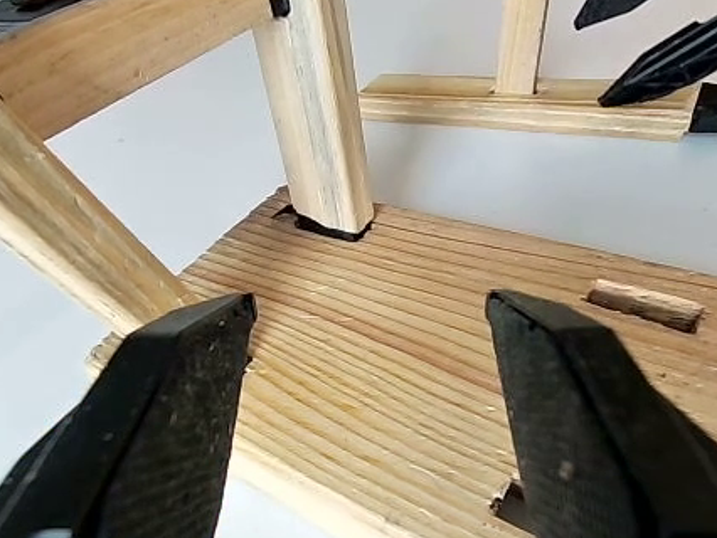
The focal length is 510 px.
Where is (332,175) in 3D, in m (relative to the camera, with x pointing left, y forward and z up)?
(0.011, 0.219, 0.040)

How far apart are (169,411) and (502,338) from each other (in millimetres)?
59

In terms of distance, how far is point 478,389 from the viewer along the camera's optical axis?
17.5cm

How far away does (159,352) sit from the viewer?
0.069 metres

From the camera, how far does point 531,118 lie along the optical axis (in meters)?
0.324

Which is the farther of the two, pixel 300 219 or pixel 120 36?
pixel 300 219

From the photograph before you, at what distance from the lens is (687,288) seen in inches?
7.66

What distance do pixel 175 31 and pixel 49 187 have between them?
2.41 inches

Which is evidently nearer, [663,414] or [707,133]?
[663,414]

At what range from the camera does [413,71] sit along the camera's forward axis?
410 mm

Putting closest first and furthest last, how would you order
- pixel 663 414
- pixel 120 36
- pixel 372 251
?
1. pixel 663 414
2. pixel 120 36
3. pixel 372 251

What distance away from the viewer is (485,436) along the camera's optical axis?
0.161 metres

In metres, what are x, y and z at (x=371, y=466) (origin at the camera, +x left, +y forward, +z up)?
(-0.004, 0.159, -0.062)

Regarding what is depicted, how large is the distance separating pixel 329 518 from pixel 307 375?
50 millimetres

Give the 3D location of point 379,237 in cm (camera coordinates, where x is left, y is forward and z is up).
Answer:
(-1.0, 24.9, 1.5)

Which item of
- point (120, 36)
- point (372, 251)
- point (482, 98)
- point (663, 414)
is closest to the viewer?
point (663, 414)

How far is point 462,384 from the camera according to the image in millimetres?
177

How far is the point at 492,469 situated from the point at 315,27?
0.529 feet

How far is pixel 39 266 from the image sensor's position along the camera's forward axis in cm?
13.6

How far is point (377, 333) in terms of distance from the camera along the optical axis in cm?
20.1

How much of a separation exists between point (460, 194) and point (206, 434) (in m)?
0.235

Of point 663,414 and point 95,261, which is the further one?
point 95,261

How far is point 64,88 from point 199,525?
11.7 cm
